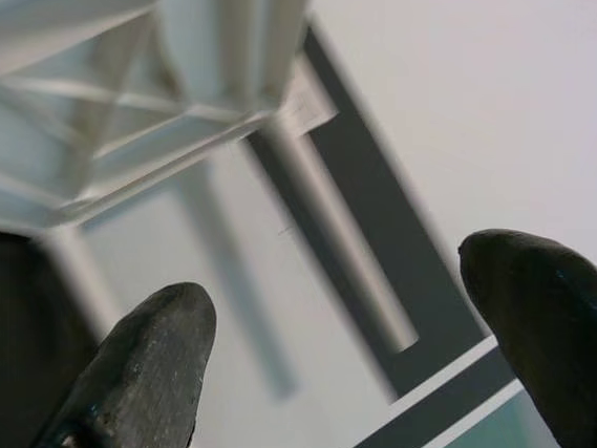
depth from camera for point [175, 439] The depth is 7 centimeters.
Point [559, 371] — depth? Point [559, 371] sits about 7 centimeters away.
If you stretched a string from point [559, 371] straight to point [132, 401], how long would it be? roughly 7 centimeters
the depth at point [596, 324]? Roughly 6 centimeters from the viewpoint.
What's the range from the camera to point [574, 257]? Estimated at 7 centimeters.
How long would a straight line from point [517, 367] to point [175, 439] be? About 6 centimeters apart.
